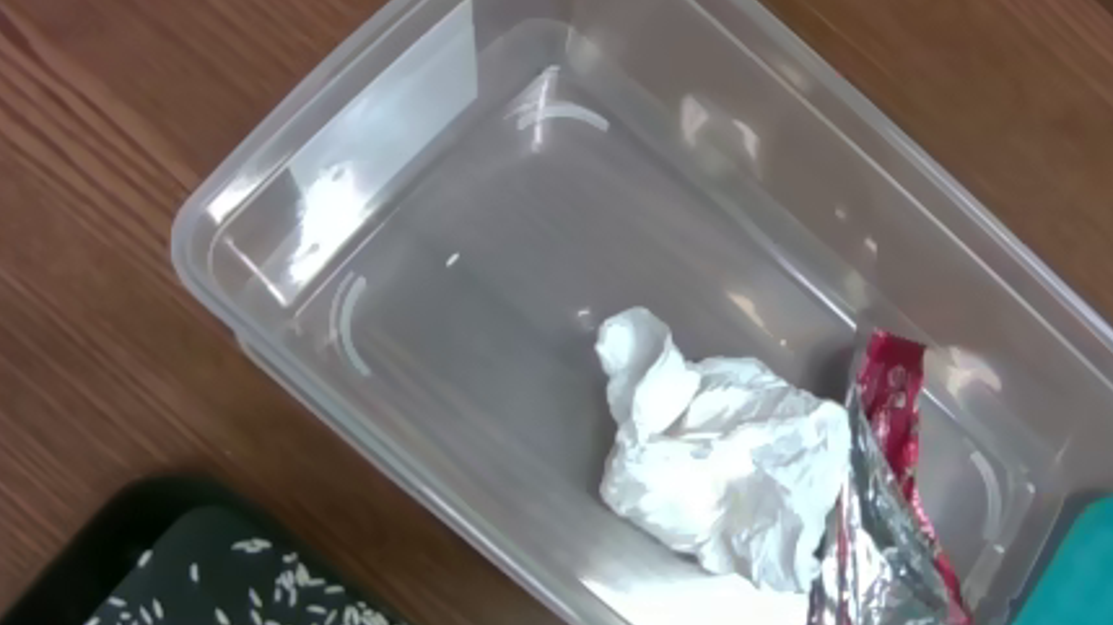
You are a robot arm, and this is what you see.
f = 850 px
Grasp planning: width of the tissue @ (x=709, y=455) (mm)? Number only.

91

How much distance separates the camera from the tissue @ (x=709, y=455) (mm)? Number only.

312

